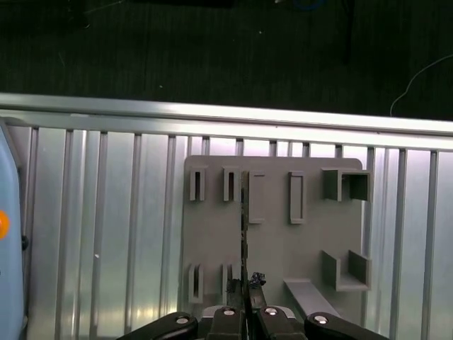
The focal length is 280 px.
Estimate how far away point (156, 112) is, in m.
0.33
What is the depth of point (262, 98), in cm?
114.7
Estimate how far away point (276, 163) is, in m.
0.33
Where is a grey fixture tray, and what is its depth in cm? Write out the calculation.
Pixel: (306, 205)
Edge pixels: (183, 234), (360, 241)
Apparent span = sqrt((360 - 183)**2 + (241 - 234)**2) = 177 px
Real span ~ 20.8 cm
Distance = focal length * real span / apparent span = 280 * 20.8 / 177 = 32.9 cm
